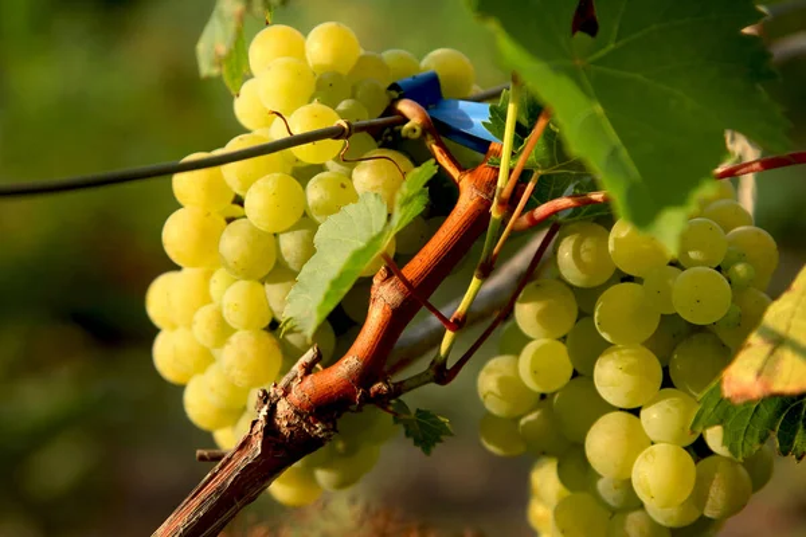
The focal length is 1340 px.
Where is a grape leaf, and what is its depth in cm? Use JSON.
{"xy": [351, 250], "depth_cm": 29.3}
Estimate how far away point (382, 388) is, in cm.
31.9
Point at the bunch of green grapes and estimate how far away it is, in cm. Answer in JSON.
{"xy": [278, 235], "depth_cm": 35.5}
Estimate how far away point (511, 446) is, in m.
0.377
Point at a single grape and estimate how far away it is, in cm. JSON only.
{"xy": [615, 445], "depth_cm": 34.6}
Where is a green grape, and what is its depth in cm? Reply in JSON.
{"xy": [628, 375], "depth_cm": 34.0}
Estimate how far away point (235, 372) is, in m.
0.350
